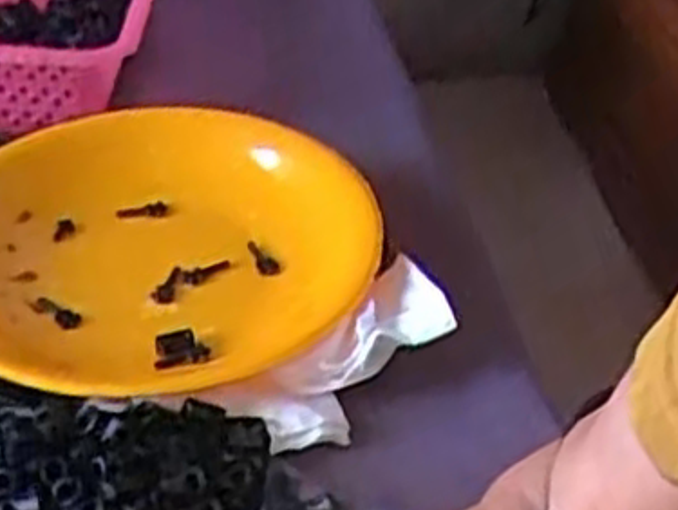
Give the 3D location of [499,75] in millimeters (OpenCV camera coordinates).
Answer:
(240, -269, 1802)

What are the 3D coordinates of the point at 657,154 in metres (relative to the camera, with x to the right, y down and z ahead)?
(0.503, -0.158, 1.910)

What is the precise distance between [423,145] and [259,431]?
3.668 ft

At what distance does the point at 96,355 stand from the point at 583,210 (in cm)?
137.6

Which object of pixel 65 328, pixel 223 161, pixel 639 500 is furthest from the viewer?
pixel 223 161

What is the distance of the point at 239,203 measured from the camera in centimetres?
69.0

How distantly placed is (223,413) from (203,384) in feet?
0.057

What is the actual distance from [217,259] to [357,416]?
0.148 m

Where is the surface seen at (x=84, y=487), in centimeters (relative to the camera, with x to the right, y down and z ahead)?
(-10.6, 9.7, 48.2)

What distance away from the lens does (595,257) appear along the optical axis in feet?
6.120

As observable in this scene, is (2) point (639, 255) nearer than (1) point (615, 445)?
No

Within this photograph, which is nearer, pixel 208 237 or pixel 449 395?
pixel 449 395

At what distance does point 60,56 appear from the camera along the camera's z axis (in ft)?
2.415

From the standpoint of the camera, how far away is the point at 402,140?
1.590 meters

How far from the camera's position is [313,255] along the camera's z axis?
0.657m

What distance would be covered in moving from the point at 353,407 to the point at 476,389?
70 millimetres

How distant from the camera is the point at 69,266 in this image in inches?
26.05

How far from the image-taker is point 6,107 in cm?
78.0

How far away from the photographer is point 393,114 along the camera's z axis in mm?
1576

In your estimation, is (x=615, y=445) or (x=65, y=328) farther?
(x=65, y=328)

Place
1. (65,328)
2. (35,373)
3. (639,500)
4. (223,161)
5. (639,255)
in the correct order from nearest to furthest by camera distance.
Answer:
(639,500) < (35,373) < (65,328) < (223,161) < (639,255)

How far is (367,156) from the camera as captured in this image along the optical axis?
155.8 centimetres

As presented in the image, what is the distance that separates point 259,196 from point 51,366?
0.176 metres
